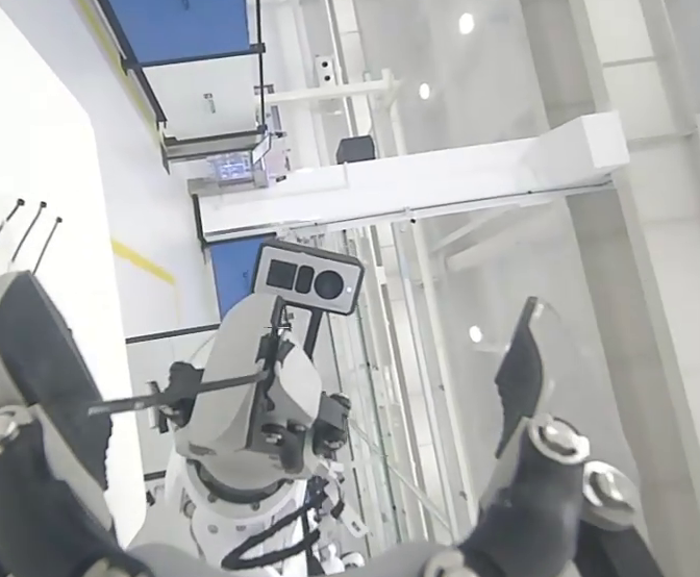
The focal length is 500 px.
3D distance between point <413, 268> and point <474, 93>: 220 centimeters.
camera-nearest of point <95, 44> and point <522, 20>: Point <95, 44>.
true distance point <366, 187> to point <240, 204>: 107 centimeters.
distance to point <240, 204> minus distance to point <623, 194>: 61 centimeters.
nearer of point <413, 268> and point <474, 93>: Point <474, 93>.
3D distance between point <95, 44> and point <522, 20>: 319 centimeters.
